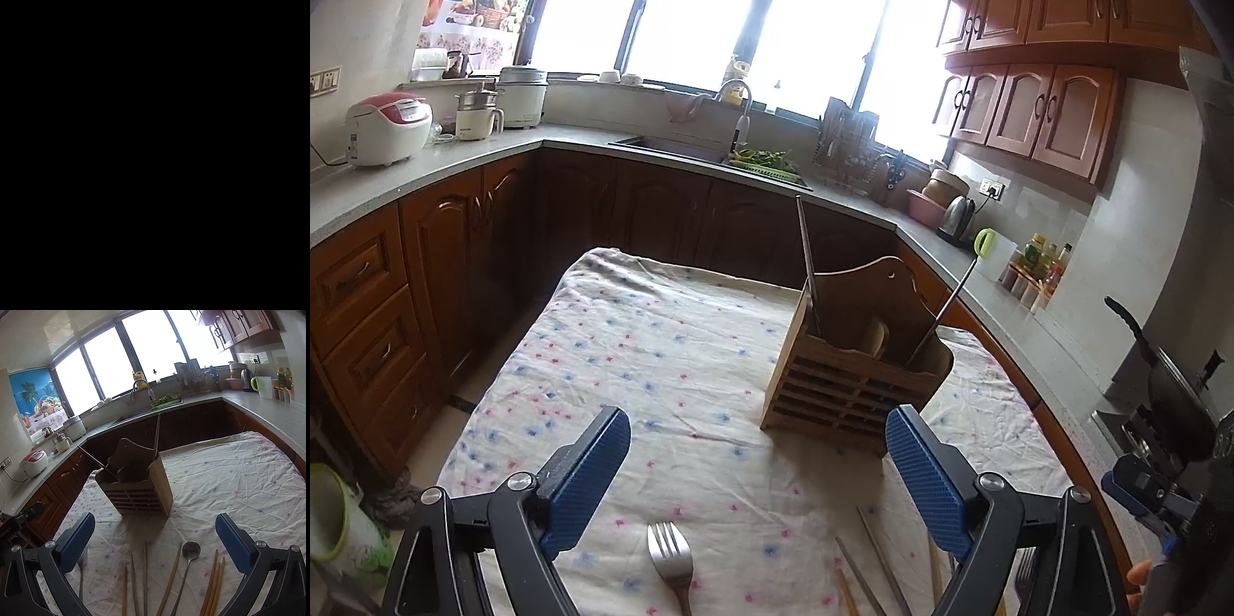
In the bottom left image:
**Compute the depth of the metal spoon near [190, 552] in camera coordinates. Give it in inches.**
The metal spoon near [190, 552] sits about 8.6 inches away.

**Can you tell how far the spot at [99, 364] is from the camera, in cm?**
Roughly 167.9 centimeters from the viewpoint.

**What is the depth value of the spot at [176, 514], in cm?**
32.1 centimeters or so.

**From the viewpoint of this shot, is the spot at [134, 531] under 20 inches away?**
Yes.

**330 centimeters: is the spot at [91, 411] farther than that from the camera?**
No.

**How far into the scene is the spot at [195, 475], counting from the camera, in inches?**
Maybe 16.4 inches.

